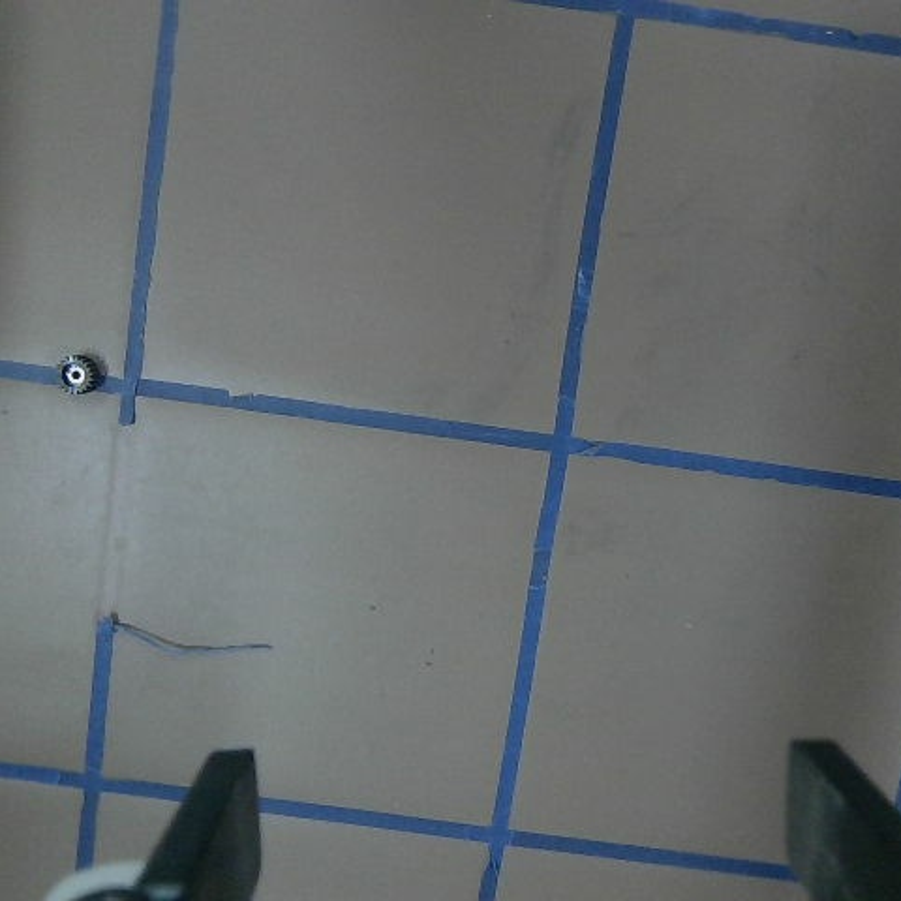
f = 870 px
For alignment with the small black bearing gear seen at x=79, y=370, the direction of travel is left.
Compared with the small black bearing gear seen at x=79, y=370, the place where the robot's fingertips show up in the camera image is lower.
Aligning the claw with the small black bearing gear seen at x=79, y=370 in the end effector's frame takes 222 millimeters to the left and 66 millimeters up.
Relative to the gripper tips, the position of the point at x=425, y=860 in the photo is lower.
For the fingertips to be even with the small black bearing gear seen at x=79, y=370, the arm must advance 338 millimeters.
